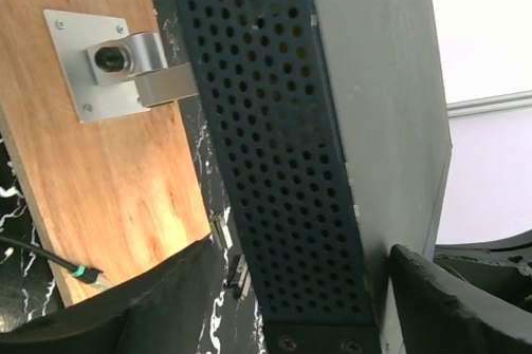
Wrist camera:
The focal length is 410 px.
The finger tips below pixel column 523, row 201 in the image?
yes
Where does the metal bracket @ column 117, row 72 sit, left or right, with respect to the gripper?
left
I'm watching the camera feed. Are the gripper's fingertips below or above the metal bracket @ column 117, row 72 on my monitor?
below
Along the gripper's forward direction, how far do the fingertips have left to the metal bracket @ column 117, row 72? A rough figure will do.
10 inches
